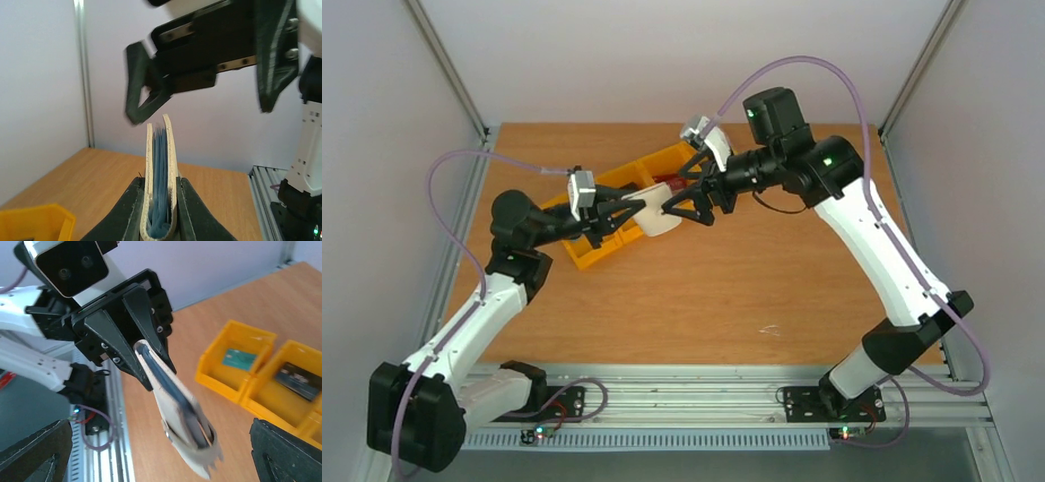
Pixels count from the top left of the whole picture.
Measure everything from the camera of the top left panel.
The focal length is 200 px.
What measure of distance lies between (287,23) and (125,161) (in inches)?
29.54

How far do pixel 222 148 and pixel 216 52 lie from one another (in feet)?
2.198

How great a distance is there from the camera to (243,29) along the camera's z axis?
157mm

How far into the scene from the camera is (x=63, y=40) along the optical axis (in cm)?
72.0

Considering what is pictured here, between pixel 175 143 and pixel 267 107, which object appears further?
pixel 175 143

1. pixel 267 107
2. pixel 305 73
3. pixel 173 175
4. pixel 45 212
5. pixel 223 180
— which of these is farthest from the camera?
pixel 223 180

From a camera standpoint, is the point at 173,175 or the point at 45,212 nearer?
the point at 173,175

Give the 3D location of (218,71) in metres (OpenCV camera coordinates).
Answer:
(0.057, -0.046, 0.191)

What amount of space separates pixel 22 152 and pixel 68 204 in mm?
221

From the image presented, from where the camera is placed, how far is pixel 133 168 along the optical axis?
752 mm

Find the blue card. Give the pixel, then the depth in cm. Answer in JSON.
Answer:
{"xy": [160, 150], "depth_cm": 9.8}

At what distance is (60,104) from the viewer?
2.429ft

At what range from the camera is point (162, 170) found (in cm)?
8.6

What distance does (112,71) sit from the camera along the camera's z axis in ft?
2.664

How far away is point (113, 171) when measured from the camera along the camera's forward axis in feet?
2.408

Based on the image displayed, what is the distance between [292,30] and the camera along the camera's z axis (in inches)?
5.30

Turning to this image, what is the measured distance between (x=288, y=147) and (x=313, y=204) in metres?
0.367

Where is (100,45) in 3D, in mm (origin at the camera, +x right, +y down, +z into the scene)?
(-236, -297, 790)

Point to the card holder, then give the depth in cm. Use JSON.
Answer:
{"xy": [172, 166], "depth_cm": 8.6}
